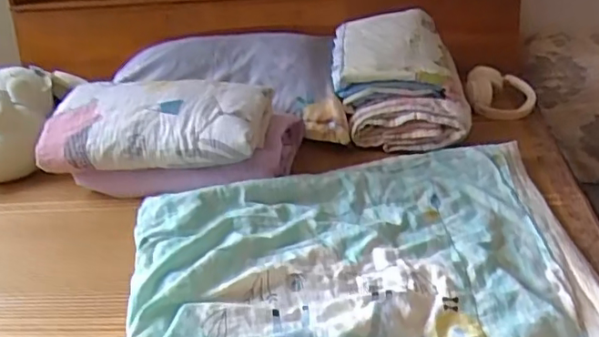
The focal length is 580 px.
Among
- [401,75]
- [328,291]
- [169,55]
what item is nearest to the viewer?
[328,291]

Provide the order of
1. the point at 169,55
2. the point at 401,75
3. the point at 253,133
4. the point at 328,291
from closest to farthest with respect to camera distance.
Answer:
1. the point at 328,291
2. the point at 253,133
3. the point at 401,75
4. the point at 169,55

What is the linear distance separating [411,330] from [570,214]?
1.425 feet

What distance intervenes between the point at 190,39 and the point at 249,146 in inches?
21.29

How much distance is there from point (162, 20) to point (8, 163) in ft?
1.911

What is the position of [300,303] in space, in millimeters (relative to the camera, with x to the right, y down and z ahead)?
(2, 210, 907)

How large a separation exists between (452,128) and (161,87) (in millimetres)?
632

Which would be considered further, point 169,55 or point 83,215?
point 169,55

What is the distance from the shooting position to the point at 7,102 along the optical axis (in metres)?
1.308

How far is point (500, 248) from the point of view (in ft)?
3.288

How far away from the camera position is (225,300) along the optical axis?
0.899 meters

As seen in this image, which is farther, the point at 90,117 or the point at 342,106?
the point at 342,106

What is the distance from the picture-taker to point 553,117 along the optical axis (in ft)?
5.429

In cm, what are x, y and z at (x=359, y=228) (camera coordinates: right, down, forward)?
(10.6, 10.6, 103.3)

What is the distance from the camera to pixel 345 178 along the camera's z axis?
1.146 m

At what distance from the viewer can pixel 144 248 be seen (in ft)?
3.354

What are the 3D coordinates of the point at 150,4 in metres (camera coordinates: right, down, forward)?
(-0.415, -0.458, 1.626)

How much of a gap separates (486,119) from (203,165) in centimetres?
68.0

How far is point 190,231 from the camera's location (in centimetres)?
105.4

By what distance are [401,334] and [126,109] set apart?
0.706 metres

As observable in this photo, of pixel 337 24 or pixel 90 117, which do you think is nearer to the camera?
pixel 90 117

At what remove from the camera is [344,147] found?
1.291m

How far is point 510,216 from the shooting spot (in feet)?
3.524
